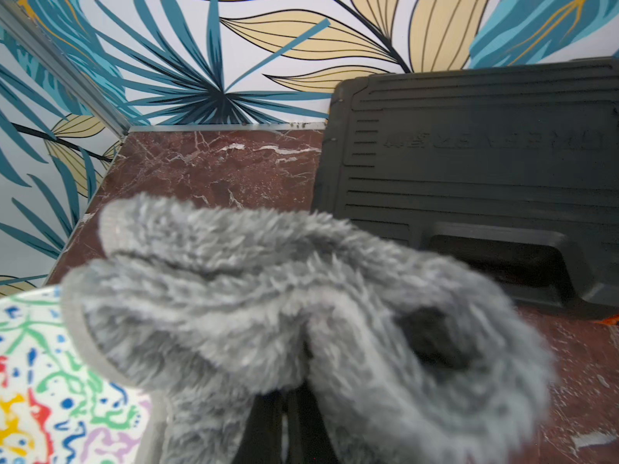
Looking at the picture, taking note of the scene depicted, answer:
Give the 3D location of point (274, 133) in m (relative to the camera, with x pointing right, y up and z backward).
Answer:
(-0.066, 0.171, -0.478)

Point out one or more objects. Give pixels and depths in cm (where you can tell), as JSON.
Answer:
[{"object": "grey fluffy cloth", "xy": [279, 321]}, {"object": "black tool case", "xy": [501, 161], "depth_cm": 29.9}]

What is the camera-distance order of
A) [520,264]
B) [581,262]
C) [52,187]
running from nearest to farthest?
[581,262] → [520,264] → [52,187]

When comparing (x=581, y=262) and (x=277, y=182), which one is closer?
(x=581, y=262)

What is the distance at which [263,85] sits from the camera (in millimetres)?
445

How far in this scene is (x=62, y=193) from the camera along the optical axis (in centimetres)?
49.8

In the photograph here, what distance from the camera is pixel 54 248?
494mm

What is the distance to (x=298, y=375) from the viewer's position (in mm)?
79

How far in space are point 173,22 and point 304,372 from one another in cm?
49.4

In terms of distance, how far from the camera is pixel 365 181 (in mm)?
316

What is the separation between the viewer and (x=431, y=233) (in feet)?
0.923

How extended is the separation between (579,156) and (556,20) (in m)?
0.158

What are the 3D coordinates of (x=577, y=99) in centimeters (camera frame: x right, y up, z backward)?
(28.8, 13.5, -31.4)

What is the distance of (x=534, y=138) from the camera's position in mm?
304

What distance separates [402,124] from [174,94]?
1.430 feet

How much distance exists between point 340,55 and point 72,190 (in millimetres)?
598

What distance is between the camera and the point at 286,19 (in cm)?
35.2

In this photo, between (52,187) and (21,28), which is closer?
(21,28)
